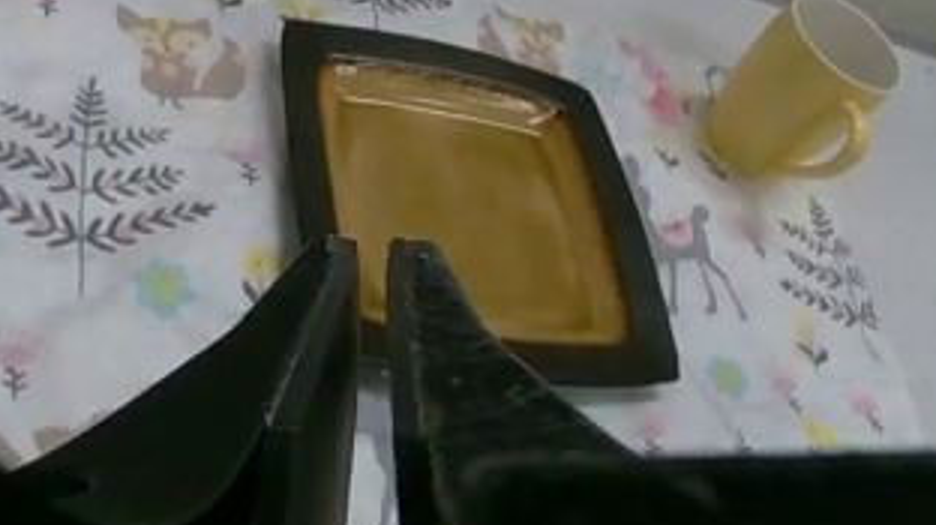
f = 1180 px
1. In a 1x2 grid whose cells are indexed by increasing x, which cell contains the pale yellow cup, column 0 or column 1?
column 1
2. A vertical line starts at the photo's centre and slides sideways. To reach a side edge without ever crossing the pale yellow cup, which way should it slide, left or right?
left
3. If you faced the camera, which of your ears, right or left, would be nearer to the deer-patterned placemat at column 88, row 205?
right
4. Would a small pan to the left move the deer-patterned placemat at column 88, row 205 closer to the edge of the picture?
no
